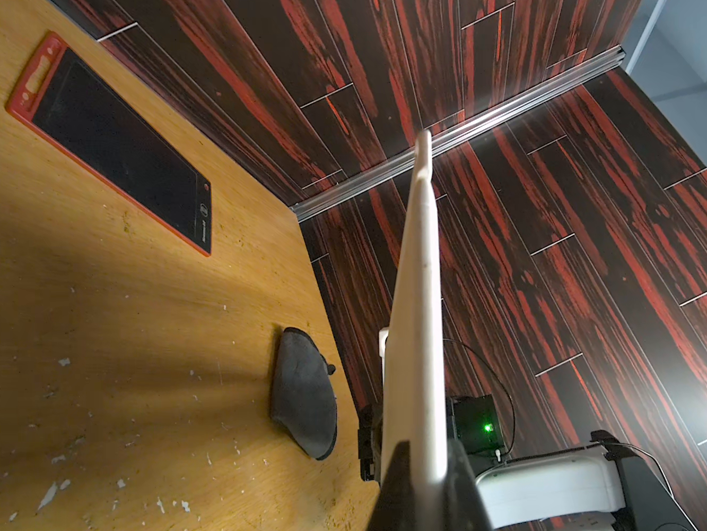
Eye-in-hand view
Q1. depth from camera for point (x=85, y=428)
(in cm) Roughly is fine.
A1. Around 29 cm

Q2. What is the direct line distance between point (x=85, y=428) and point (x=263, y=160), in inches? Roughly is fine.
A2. Around 23 in

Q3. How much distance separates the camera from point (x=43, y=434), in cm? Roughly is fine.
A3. Around 27 cm

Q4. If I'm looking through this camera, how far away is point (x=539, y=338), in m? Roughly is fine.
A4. Around 0.71 m

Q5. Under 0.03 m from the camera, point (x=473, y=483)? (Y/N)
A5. N

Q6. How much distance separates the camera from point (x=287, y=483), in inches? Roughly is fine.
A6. Around 18 in

